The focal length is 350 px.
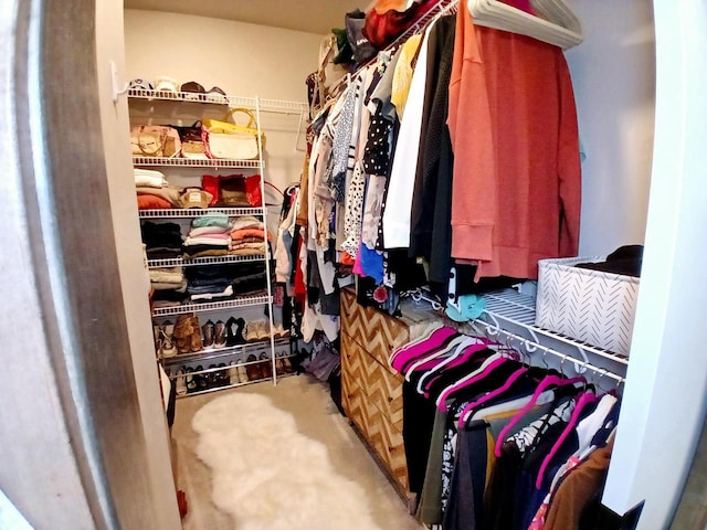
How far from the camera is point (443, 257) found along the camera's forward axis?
0.94m

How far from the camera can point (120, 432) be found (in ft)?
1.20

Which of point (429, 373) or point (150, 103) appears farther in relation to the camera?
point (150, 103)

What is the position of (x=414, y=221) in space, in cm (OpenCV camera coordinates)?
(17, -12, 97)

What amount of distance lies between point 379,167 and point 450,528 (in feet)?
3.65

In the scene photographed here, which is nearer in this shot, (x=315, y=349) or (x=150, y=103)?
(x=150, y=103)

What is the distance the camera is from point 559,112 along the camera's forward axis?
3.50 feet

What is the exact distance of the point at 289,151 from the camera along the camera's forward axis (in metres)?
2.71

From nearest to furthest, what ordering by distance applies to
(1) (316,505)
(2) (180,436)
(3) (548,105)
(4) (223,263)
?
(3) (548,105), (1) (316,505), (2) (180,436), (4) (223,263)

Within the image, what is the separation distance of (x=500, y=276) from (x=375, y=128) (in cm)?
62

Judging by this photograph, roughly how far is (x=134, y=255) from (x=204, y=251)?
5.21ft

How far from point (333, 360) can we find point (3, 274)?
2.45m

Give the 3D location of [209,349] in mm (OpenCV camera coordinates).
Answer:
(-1010, 592, 2439)

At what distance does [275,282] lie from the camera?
2547mm

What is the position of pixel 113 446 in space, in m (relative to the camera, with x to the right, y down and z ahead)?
(-0.24, 0.18, 0.34)

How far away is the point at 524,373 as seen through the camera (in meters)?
1.11

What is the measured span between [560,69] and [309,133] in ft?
4.72

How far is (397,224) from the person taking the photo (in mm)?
1029

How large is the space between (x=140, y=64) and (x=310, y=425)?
2.54 metres

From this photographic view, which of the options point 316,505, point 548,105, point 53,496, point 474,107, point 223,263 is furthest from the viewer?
point 223,263

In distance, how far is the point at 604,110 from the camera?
3.56 ft

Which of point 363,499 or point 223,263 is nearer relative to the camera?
point 363,499

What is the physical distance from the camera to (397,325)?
1.47 m
